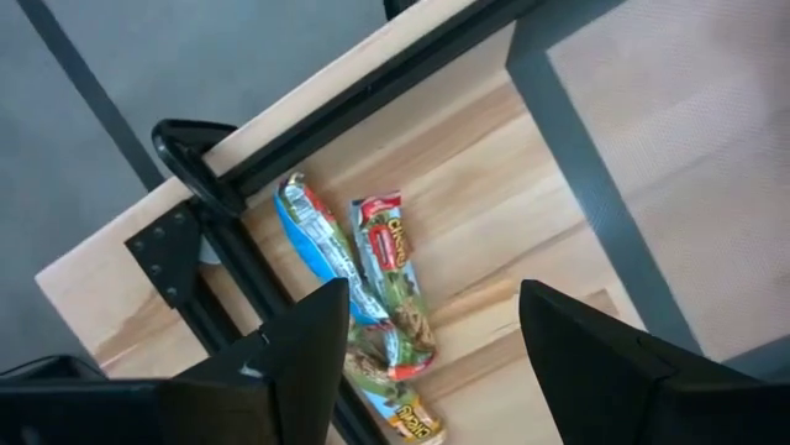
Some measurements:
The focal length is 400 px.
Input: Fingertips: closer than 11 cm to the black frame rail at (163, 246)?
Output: no
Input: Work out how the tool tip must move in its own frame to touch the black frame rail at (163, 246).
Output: 17.9 cm to the left, then 5.5 cm down, then 16.5 cm forward
